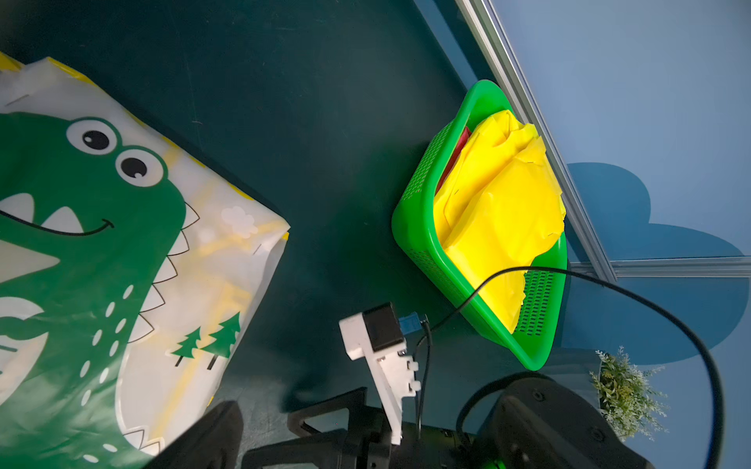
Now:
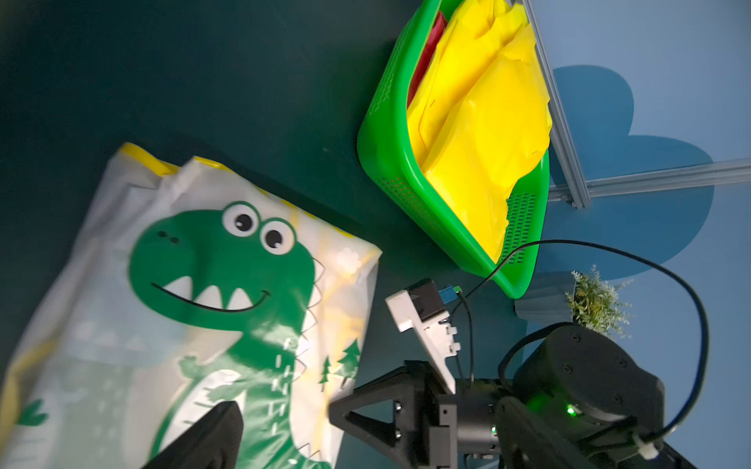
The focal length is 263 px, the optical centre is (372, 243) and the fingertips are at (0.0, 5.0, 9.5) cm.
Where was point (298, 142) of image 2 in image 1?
[345, 216]
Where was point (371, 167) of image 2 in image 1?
[402, 241]
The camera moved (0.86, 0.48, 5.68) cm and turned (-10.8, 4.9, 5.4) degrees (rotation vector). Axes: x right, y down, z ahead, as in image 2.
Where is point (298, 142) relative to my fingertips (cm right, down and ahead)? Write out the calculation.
In image 1: (345, 216)
Lens distortion: small, but non-square pixels can throw off triangulation
Estimated depth: about 24.9 cm
Right of the camera: about -7.0 cm
Down from the camera: about -9.0 cm
Offset = (right, down, depth) - fingertips = (-7.0, -9.0, 24.9) - (0.0, 5.0, 9.5) = (-7.0, -14.0, 15.4) cm
Would the fingertips close on that exact spot? no
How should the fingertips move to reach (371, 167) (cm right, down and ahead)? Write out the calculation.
In image 1: (402, 241)
Lens distortion: small, but non-square pixels can throw off triangulation
Estimated depth: about 27.1 cm
Right of the camera: about -0.1 cm
Down from the camera: about -7.3 cm
Offset = (right, down, depth) - fingertips = (-0.1, -7.3, 27.1) - (0.0, 5.0, 9.5) = (-0.1, -12.3, 17.6) cm
Would the fingertips close on that exact spot? no
